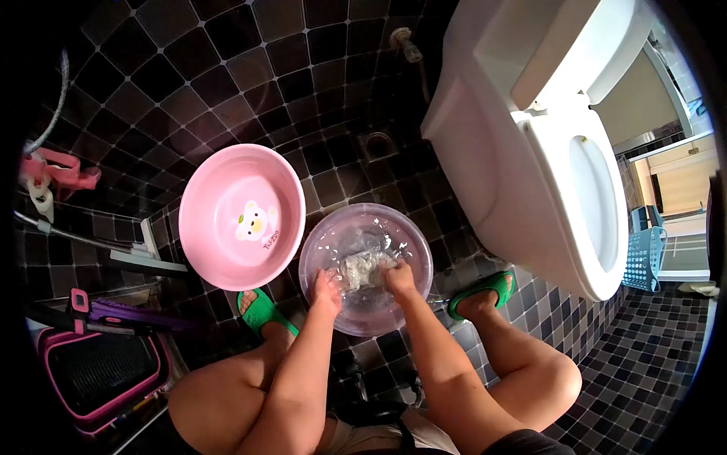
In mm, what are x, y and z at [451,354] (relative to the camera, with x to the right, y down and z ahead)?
(127, 196, 313)

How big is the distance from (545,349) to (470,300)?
0.325 metres

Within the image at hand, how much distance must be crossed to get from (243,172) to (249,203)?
0.299 ft

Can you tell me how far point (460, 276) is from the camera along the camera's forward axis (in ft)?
2.189

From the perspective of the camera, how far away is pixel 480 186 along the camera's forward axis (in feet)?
1.673

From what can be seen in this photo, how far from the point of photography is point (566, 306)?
0.726 metres

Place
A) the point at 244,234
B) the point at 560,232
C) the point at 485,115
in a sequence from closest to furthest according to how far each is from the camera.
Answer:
1. the point at 560,232
2. the point at 485,115
3. the point at 244,234

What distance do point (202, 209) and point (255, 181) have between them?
17.7 cm

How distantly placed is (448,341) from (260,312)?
461 mm

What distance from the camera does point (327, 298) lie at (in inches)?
18.07

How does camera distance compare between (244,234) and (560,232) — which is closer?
(560,232)

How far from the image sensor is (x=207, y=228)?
546 millimetres

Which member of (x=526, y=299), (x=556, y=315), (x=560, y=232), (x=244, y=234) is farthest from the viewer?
(x=556, y=315)

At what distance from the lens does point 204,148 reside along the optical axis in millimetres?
443

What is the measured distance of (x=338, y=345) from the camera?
0.609 meters

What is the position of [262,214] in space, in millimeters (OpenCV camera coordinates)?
(-302, -41, 605)

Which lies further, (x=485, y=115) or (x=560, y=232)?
(x=485, y=115)

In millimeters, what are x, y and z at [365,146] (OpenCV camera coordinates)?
(-14, -249, 676)

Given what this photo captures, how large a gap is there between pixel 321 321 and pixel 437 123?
558 mm

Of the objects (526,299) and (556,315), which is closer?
(526,299)

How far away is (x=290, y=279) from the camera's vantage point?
61.5 cm

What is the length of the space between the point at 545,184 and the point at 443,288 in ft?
1.493

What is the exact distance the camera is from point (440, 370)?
0.999 feet
